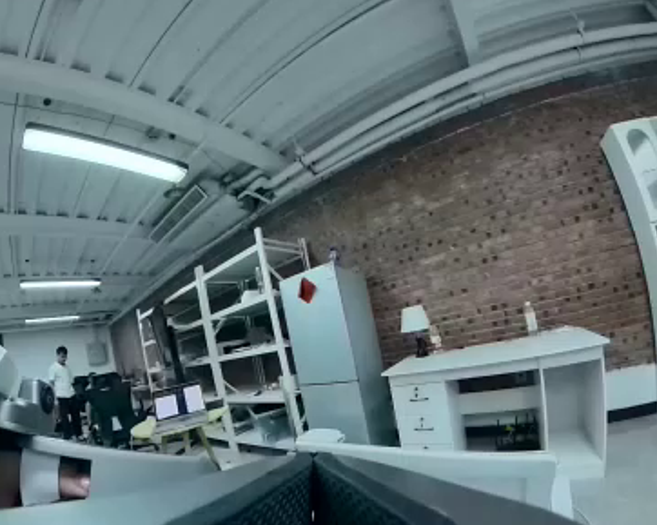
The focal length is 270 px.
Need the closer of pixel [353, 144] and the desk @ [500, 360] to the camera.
The desk @ [500, 360] sits closer.
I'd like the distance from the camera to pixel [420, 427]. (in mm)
Approximately 1366 mm.
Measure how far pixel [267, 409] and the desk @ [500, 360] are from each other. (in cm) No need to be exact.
Close to 193 cm.
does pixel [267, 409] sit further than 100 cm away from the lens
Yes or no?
Yes
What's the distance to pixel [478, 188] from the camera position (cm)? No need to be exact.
About 201 cm from the camera.
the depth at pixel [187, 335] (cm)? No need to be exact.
I'd estimate 355 cm.
